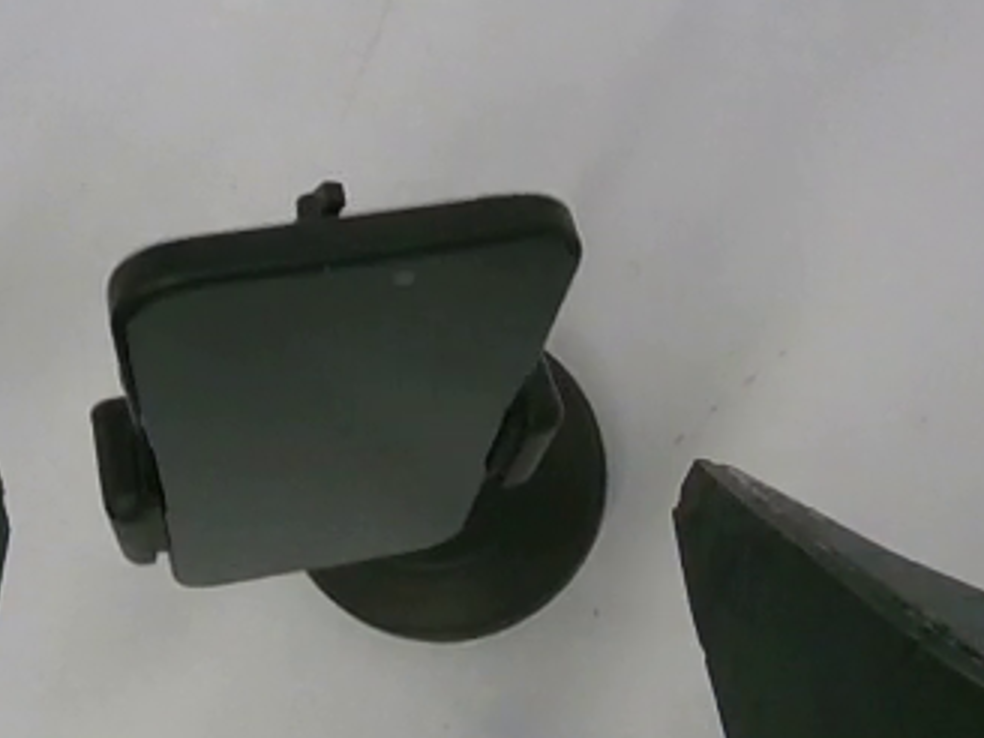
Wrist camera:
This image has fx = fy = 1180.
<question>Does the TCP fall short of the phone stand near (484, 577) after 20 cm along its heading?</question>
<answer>no</answer>
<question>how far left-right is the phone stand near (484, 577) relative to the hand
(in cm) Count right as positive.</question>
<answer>4.5</answer>
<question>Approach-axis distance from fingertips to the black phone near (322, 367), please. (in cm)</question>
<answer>3.7</answer>
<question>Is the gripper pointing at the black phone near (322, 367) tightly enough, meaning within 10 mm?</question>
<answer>no</answer>
